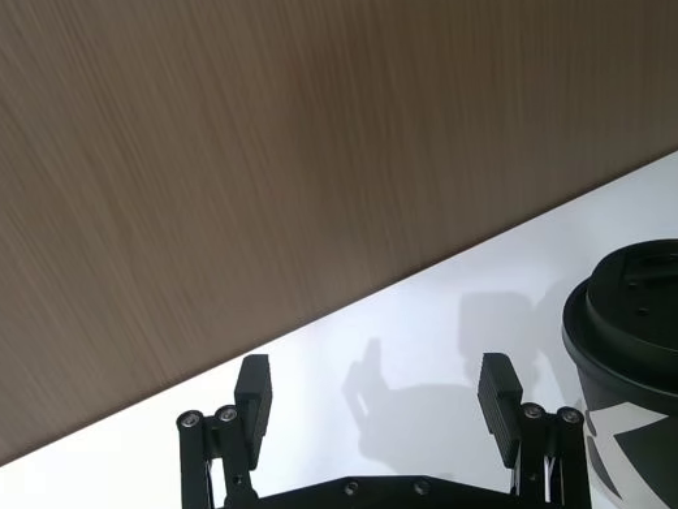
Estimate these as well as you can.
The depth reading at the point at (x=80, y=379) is 35.3 centimetres.
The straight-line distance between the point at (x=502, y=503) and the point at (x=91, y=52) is 29.9 centimetres.
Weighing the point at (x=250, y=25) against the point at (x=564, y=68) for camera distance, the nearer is the point at (x=250, y=25).
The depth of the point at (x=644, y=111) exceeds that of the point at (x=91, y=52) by 20.5 centimetres.
